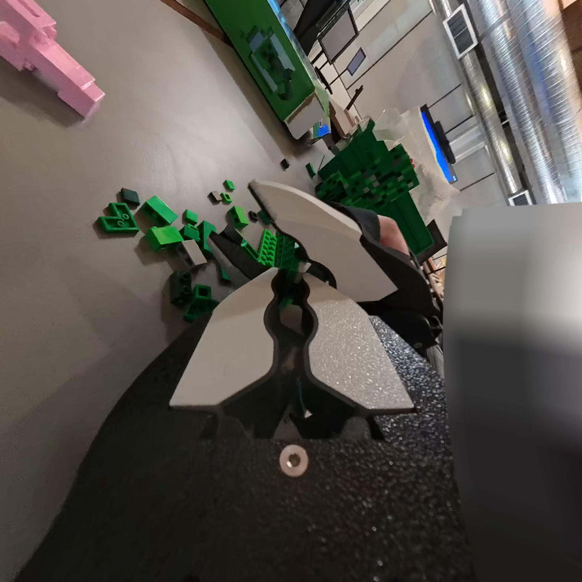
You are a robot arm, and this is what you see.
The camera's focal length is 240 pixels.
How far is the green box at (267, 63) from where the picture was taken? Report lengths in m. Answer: ~0.392 meters.
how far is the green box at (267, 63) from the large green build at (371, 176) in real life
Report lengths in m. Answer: ~0.250 meters.
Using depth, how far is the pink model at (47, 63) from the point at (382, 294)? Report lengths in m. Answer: ~0.198 meters.
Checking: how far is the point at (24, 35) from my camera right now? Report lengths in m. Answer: ~0.106 meters.
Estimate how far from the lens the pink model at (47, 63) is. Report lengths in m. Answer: ~0.113 meters.
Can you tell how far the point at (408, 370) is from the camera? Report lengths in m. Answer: ~0.073 meters.
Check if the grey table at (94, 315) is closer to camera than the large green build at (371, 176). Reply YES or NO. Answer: YES.
